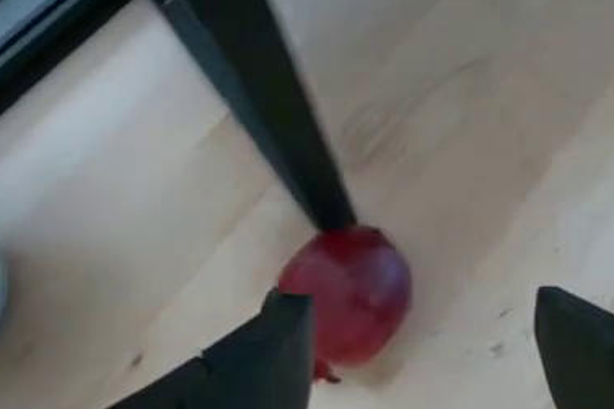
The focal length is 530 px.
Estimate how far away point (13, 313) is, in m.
0.231
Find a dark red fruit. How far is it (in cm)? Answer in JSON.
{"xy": [349, 268], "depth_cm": 16.9}
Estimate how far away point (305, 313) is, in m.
0.094
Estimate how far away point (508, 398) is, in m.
0.184
